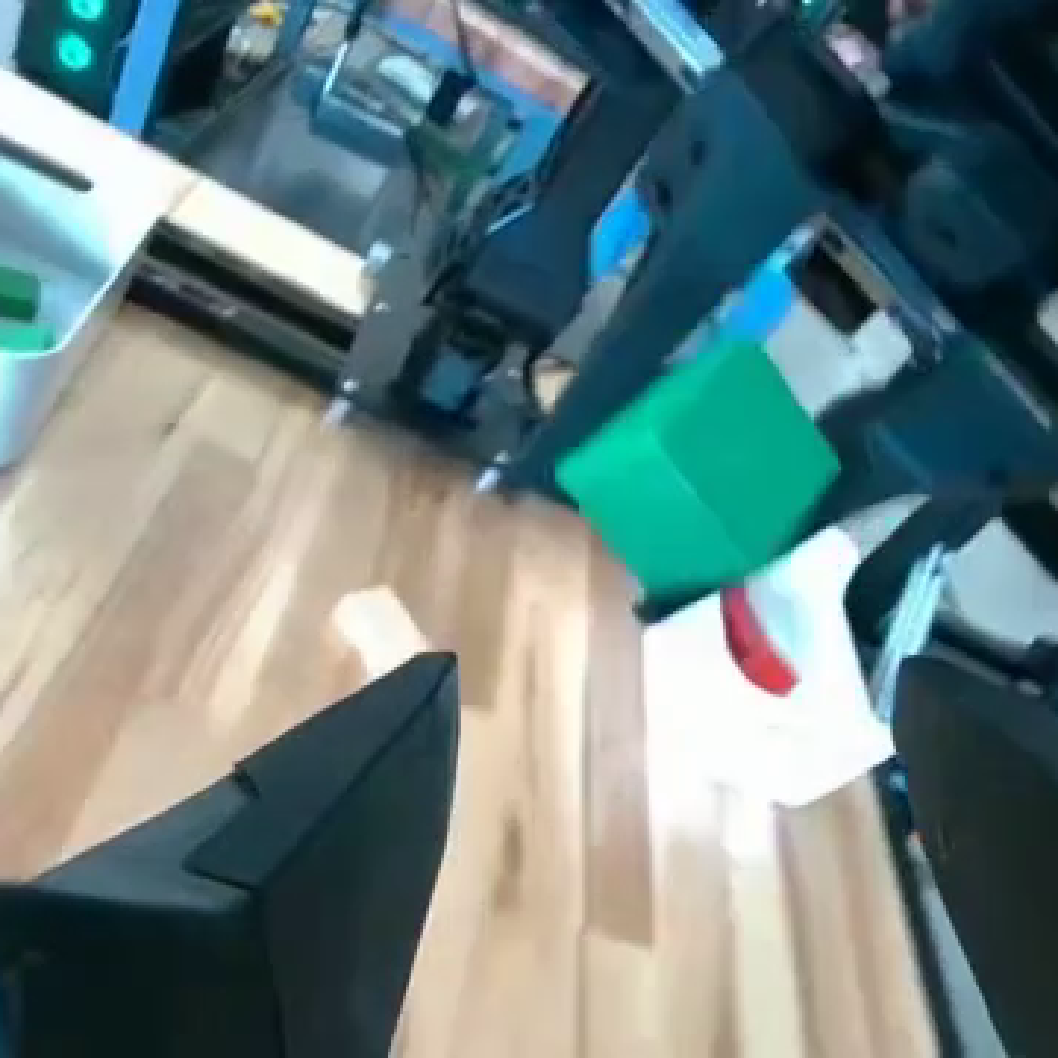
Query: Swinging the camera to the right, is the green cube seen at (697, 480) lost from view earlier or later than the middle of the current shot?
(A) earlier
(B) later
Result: (B) later
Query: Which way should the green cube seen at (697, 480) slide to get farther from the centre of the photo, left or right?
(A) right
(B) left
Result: (A) right
